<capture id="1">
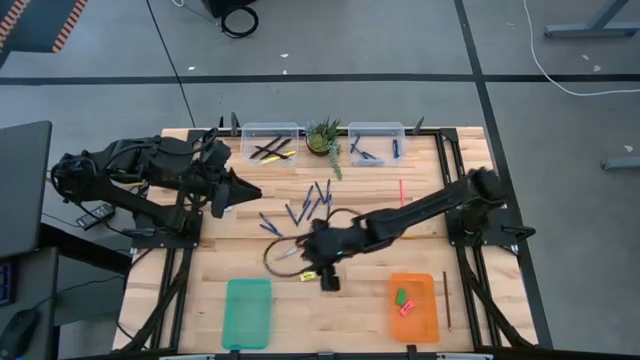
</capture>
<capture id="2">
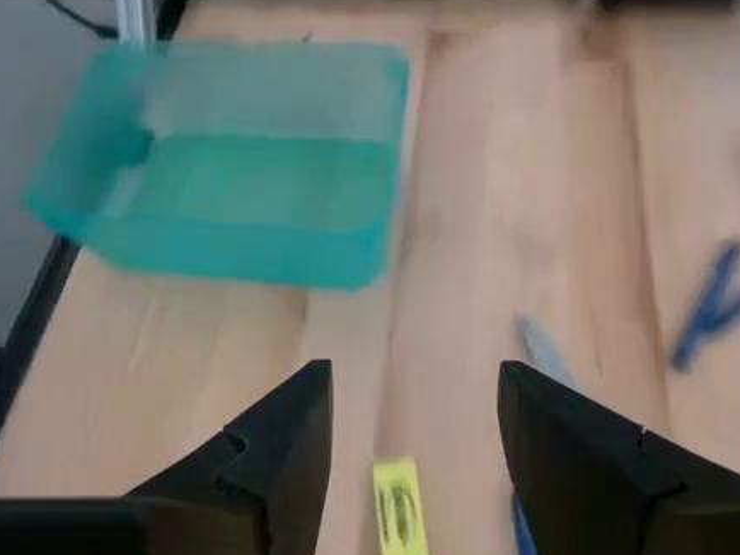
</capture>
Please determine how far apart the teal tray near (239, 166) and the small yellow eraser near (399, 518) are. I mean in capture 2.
around 23.2 centimeters
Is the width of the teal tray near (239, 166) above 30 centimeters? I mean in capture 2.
no
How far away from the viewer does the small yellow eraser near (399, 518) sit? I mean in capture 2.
around 24.9 centimeters
